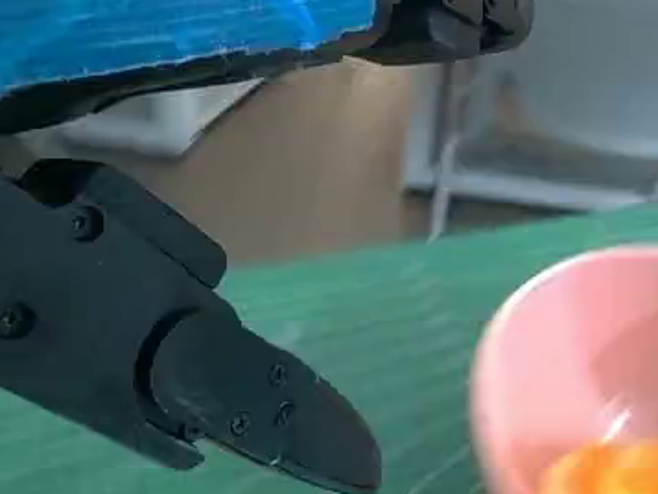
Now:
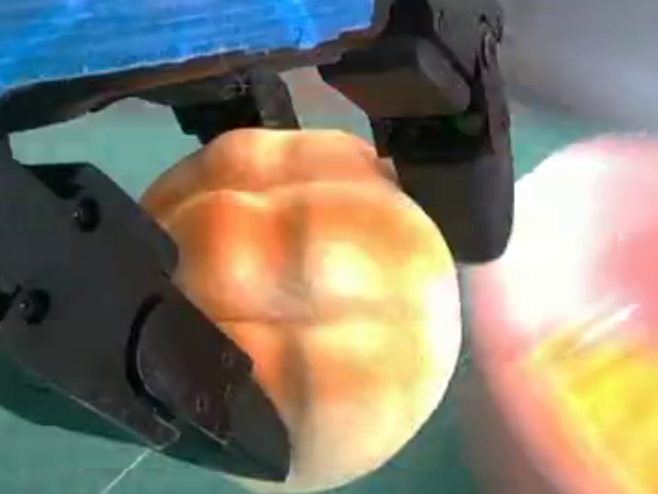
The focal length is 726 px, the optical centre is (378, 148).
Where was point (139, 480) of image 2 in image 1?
out of view
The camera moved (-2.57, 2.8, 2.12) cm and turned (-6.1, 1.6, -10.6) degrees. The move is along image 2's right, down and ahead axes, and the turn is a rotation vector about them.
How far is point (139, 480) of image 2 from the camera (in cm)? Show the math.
Match in image 1: out of view, so can't triangulate
Estimated depth ≈ 24.0 cm
